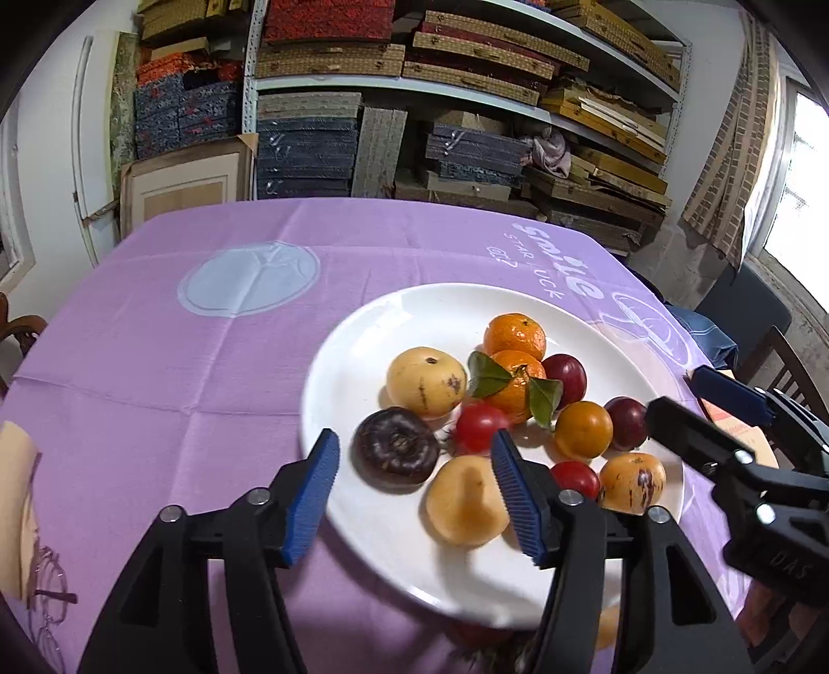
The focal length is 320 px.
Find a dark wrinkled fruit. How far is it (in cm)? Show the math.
Pixel: (398, 450)
Opposite edges: (377, 411), (418, 484)
Size in pixels = √((418 - 377)² + (484 - 411)²) = 84 px
Physical size ≈ 4.2 cm
Distance = focal length · physical size / size in pixels = 320 · 4.2 / 84 = 16.0 cm
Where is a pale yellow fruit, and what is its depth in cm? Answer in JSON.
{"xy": [465, 504], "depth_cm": 12.8}
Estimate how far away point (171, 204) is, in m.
0.869
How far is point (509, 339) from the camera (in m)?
0.213
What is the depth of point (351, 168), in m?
1.072
